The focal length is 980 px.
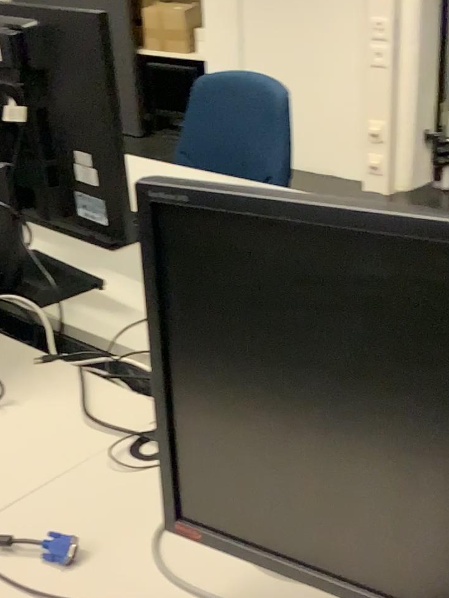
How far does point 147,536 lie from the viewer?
1151 mm

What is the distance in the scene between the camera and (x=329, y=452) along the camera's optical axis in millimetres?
837

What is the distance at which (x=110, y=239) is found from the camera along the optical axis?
2022 mm

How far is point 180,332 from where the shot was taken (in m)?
0.89

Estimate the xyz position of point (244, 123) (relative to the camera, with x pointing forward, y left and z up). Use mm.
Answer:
(2467, -50, 432)

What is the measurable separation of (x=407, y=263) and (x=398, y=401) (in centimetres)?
12

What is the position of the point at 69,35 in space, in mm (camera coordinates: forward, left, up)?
(1632, 256, 432)

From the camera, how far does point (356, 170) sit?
4520 mm

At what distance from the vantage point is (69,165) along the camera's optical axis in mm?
1723

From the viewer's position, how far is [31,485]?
49.4 inches

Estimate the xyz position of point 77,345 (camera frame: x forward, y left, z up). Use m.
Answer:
(1.64, 0.25, -0.08)

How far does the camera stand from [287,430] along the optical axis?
0.86 m

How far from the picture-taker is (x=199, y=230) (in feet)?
2.75
